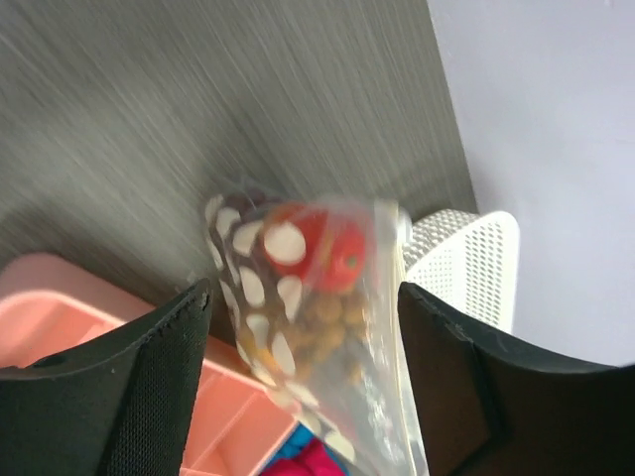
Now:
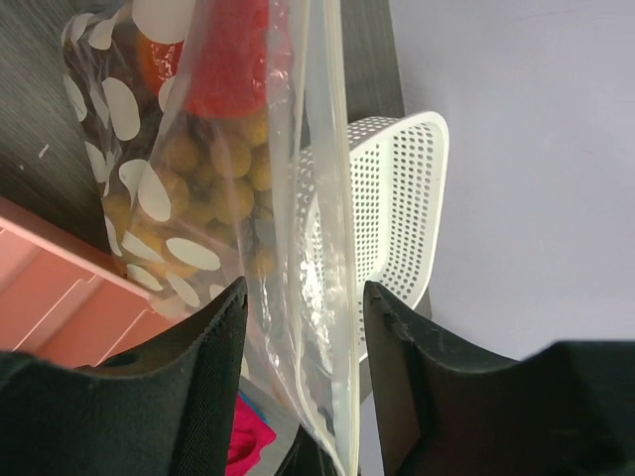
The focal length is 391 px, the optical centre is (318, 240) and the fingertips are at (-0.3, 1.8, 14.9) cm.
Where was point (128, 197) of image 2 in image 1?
[253, 337]
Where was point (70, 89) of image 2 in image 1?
[211, 248]
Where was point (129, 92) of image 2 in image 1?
[258, 279]
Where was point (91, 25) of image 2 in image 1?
[233, 225]
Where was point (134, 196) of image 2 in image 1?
[258, 339]
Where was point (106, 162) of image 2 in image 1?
[236, 303]
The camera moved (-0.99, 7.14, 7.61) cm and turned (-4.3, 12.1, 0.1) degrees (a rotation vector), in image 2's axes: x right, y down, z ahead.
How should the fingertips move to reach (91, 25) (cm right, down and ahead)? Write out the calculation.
In image 1: (233, 225)
Lens distortion: small
Corrected for the turn = (233, 225) rotated by (4.3, -12.1, -0.1) degrees = (140, 193)
Shift in y = 193 - 25 = 168 px
Pixels from centre = 193 - 240 = -47 px
Depth = (focal length * move down - pixels from centre * move ahead) / shift = (391 * 7.14 - (-47) * 7.61) / 168 = (2791.74 - (-357.67)) / 168 = 3149.41 / 168 = 18.7 cm
Right of the camera: about -11.0 cm
Down from the camera: about -10.4 cm
From the fingertips = (right, down, depth) - fingertips = (-11.0, -10.4, 18.7) - (-0.3, 1.8, 14.9) = (-10.7, -12.2, 3.8) cm
If I closed now, would that point be between the fingertips? no
